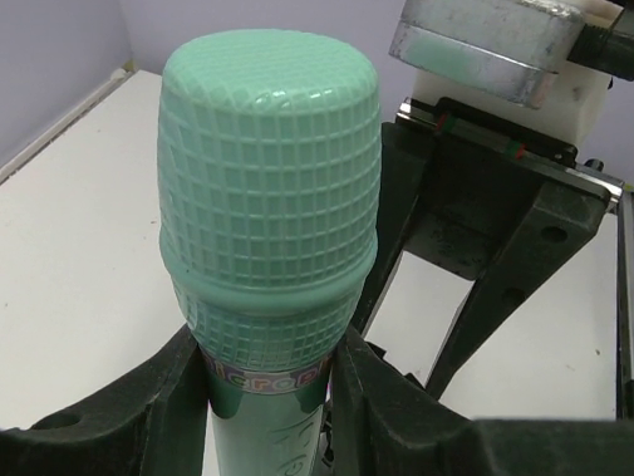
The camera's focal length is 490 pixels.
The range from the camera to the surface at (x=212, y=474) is 15.0 inches.
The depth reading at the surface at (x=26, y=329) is 17.6 inches.
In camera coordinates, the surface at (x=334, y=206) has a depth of 3.2 inches.
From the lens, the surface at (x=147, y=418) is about 2.9 inches away.
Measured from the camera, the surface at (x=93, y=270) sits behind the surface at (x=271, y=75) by 16.7 inches.
